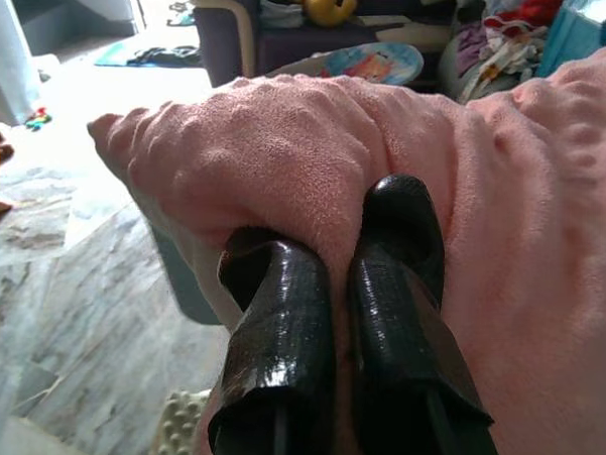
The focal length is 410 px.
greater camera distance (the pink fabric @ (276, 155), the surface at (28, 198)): The surface at (28, 198).
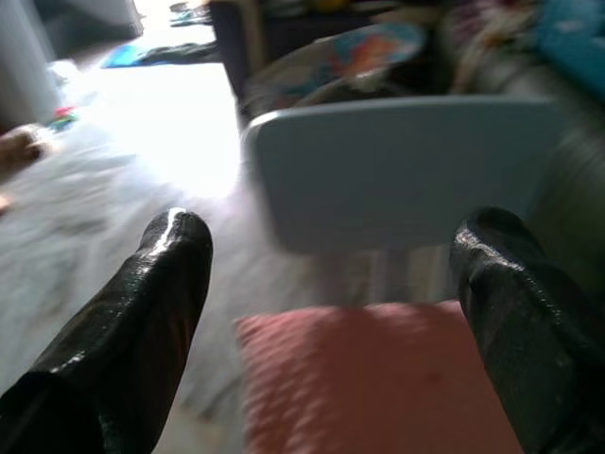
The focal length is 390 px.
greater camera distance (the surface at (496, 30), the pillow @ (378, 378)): The surface at (496, 30).
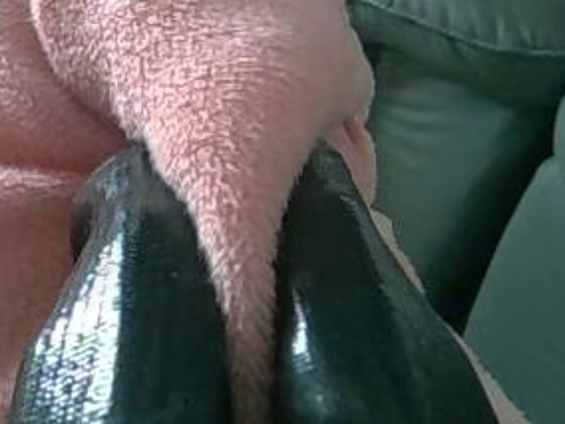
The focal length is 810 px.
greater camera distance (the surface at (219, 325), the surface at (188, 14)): The surface at (188, 14).
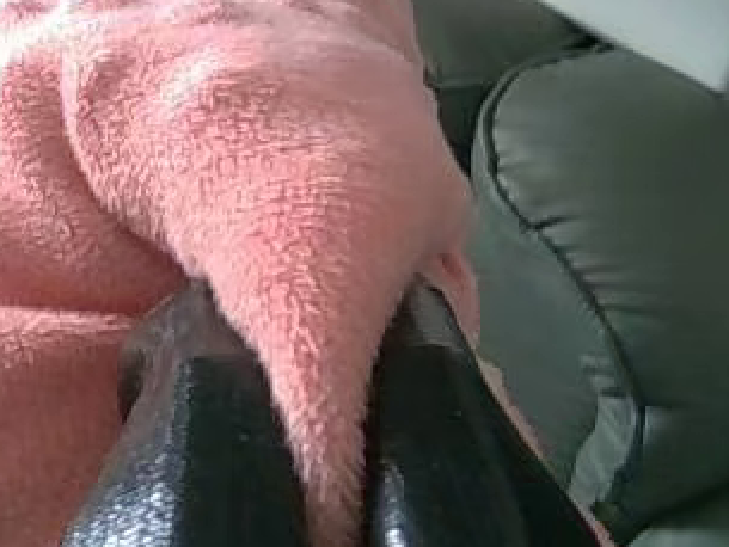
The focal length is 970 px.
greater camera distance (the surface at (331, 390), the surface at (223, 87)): The surface at (223, 87).
